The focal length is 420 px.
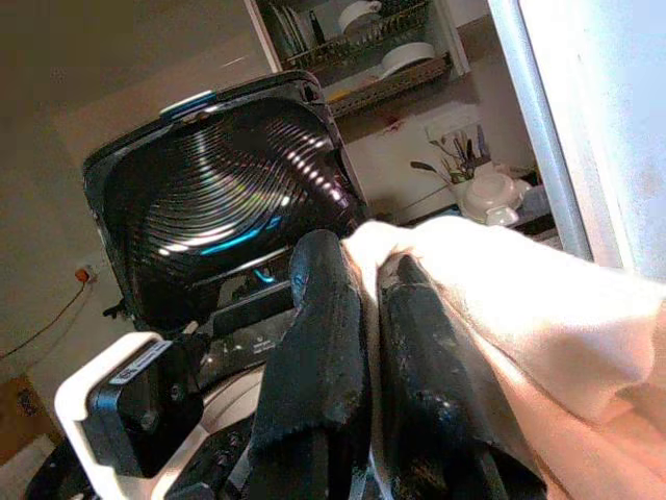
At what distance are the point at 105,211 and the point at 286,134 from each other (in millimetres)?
342

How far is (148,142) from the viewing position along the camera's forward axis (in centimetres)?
72.3

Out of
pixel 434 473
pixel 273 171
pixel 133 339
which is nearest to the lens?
pixel 434 473

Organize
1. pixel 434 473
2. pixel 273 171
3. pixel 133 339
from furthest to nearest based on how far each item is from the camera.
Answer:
pixel 273 171
pixel 133 339
pixel 434 473

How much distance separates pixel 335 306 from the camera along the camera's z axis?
0.230ft

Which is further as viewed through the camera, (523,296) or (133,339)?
(133,339)

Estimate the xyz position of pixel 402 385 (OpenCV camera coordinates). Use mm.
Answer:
(10, 20, 60)

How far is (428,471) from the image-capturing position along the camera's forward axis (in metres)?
0.061

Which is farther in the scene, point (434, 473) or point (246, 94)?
point (246, 94)

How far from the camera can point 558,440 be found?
0.234 ft

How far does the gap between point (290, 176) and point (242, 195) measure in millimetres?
88

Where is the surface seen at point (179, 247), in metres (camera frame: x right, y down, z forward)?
(-0.265, 0.004, 0.725)

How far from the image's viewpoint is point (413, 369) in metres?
0.060

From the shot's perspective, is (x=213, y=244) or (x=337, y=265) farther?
(x=213, y=244)

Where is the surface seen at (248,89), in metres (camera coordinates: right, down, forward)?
(-0.148, -0.270, 0.729)

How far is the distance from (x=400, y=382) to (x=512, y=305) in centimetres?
3.1

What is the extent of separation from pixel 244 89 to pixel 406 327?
2.419ft

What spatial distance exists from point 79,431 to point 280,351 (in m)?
0.117

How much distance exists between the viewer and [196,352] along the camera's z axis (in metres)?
0.180

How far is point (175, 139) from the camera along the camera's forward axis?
0.722 metres

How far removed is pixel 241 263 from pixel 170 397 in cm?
57.9

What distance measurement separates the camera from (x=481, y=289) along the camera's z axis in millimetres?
84

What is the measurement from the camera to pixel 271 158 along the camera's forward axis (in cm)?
72.3
